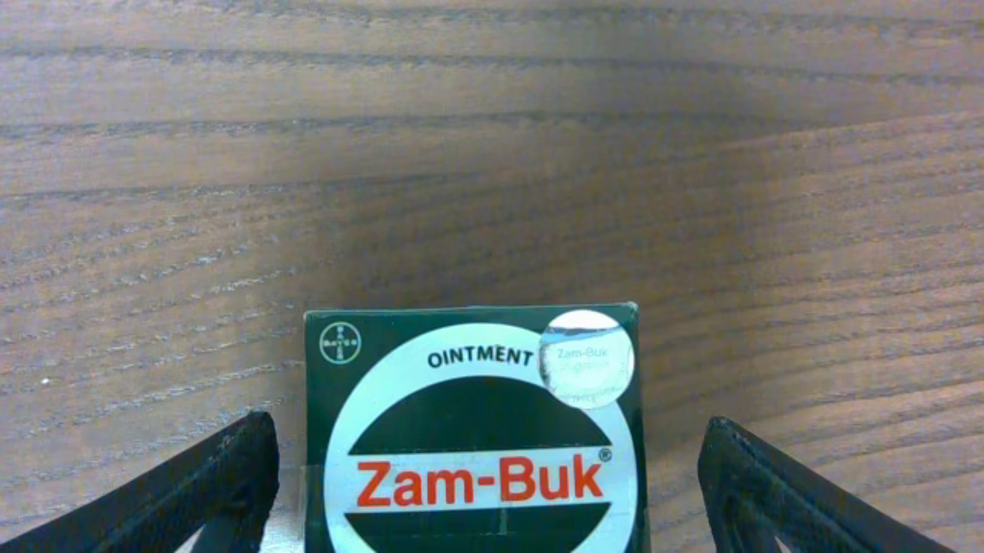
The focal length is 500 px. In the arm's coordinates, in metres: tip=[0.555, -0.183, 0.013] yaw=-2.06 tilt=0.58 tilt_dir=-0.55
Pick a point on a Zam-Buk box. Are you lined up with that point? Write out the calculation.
Zam-Buk box: at (477, 461)
Where the gripper would land: (486, 457)
Gap right in the image ≈ -0.001 m
Gap up in the image ≈ 0.000 m
Image right, in the arm's axes = (cos(yaw), sin(yaw)) = (cos(-2.06), sin(-2.06)) = (-0.470, -0.883)
Image up, in the arm's axes = (-sin(yaw), cos(yaw)) = (0.883, -0.470)
Move = gap right · image right + gap up · image up = -0.001 · (-0.470, -0.883) + 0.000 · (0.883, -0.470) = (0.000, 0.001) m
Goal = tip + move = (0.555, -0.183) + (0.000, 0.001) = (0.555, -0.182) m
Length of the move = √(0.000² + 0.001²) = 0.001 m
Lined up (within 0.02 m)? 0.001 < 0.02, so yes
